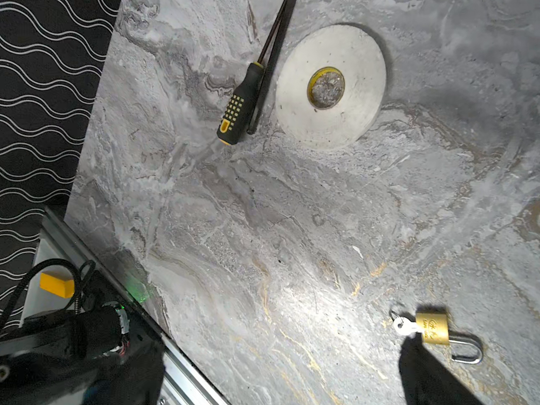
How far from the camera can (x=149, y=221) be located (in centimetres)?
43.4

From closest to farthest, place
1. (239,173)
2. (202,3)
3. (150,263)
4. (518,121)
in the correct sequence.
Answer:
(518,121) < (239,173) < (202,3) < (150,263)

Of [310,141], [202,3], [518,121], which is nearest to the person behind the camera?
[518,121]

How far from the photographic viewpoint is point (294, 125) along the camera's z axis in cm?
30.1

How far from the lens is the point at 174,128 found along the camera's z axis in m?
0.409

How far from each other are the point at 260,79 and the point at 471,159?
22.8cm

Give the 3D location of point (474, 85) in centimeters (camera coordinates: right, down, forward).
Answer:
(17.5, -9.3, 22.7)

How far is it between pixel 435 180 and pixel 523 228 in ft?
0.236

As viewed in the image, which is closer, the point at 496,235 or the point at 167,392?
the point at 496,235

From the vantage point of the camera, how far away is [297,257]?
309mm

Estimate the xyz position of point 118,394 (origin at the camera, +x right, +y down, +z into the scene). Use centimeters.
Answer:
(-3.8, 4.5, 7.3)

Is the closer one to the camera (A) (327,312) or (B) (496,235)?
(B) (496,235)

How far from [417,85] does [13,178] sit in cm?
66.5

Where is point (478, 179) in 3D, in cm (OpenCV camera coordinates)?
(17.6, -1.8, 22.5)

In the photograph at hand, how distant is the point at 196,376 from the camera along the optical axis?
38.0 centimetres

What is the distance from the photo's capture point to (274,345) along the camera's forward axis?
12.73 inches

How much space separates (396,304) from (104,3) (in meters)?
0.659

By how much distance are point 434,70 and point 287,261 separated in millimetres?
229

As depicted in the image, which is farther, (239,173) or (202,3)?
(202,3)

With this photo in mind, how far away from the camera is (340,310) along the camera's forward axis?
0.284m

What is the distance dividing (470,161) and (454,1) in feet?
0.439

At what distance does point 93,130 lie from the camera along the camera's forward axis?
513 millimetres

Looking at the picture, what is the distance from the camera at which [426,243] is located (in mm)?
245
